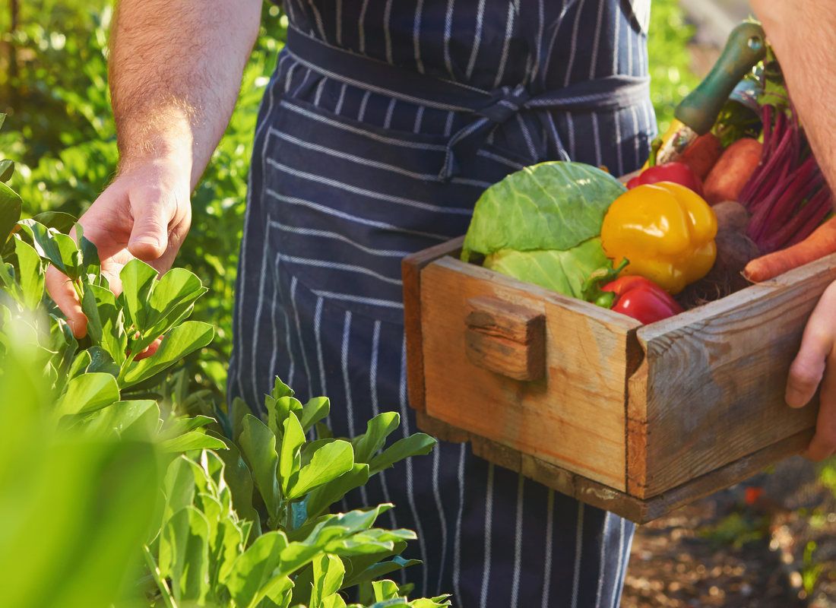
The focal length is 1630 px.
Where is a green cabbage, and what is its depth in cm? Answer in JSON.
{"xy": [543, 225], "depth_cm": 137.0}
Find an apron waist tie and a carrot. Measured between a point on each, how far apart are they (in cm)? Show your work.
Apron waist tie: at (463, 93), depth ≈ 149.8 cm
Carrot: at (733, 171), depth ≈ 150.8 cm
Gap in the image plane ≈ 25.8 cm
Depth gap = 150.8 − 149.8 = 1.0 cm
Distance = √(gap in the image plane² + depth gap²) = √(25.8² + 1.0²) = 25.8 cm
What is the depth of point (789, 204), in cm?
146.1
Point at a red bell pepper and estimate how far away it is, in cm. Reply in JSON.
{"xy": [642, 299], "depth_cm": 128.7}
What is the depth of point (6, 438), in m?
0.65
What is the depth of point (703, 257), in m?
1.37
